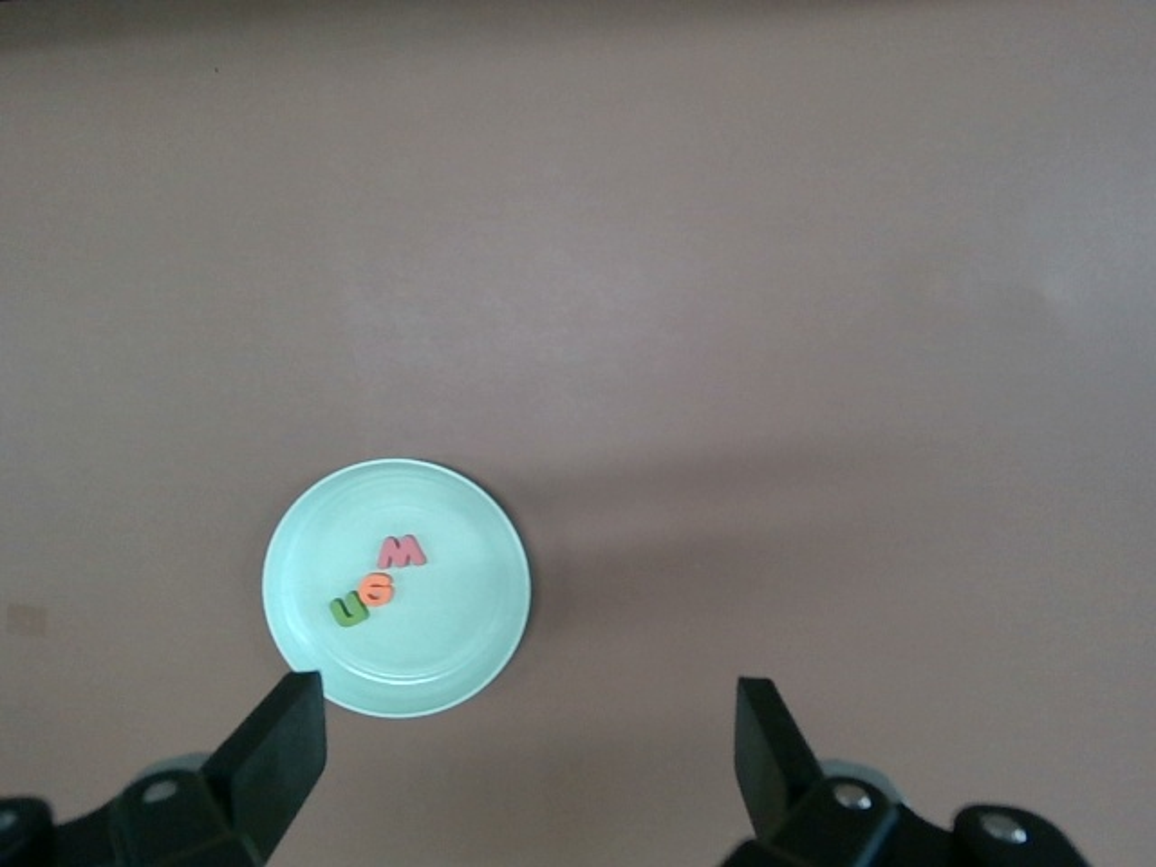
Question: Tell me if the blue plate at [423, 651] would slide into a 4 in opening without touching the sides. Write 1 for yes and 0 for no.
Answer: 0

